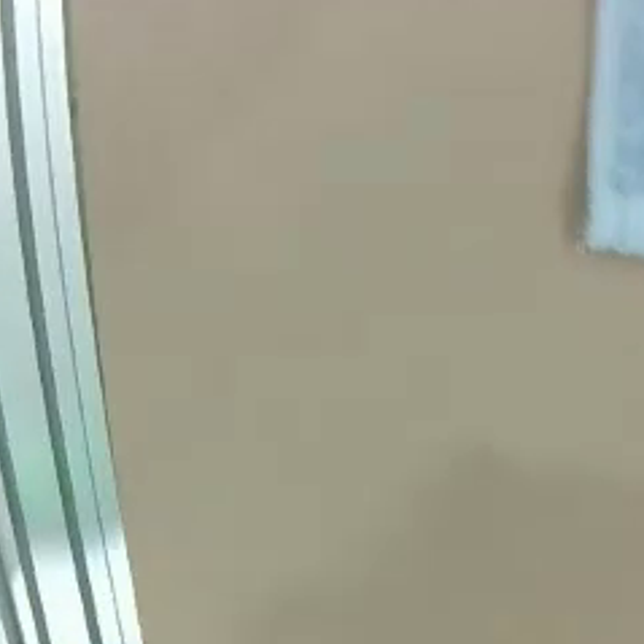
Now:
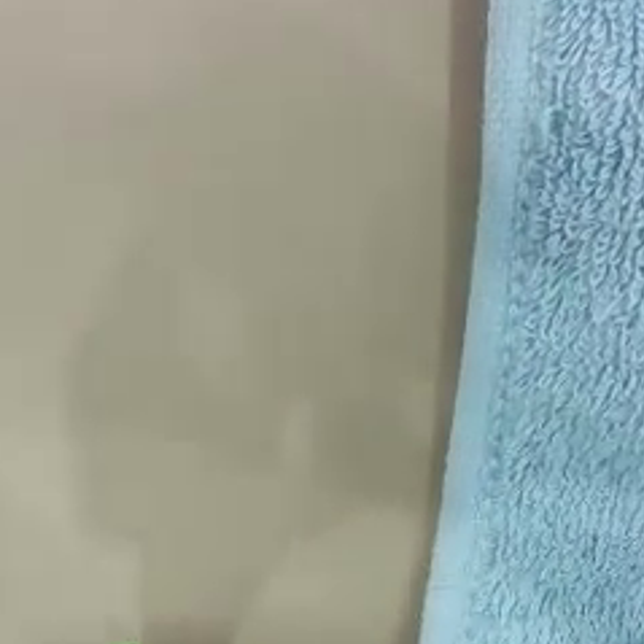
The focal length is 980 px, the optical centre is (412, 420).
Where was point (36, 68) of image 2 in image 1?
out of view
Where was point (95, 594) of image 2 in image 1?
[414, 130]
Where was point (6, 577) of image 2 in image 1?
[363, 126]
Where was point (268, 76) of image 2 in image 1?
out of view
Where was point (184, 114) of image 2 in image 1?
out of view
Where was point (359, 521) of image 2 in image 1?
[552, 76]
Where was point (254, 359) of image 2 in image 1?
out of view
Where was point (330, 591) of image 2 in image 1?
[538, 117]
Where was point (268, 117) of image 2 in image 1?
out of view
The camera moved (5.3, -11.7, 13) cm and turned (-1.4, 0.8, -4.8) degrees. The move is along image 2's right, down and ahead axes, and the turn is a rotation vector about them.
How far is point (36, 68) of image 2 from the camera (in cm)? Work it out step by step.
Same point in image 1: out of view, so can't triangulate
Estimated depth: about 11.3 cm
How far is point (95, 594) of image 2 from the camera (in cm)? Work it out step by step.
Same point in image 1: (414, 130)
Lens distortion: too large to triangulate
Estimated depth: about 14.3 cm
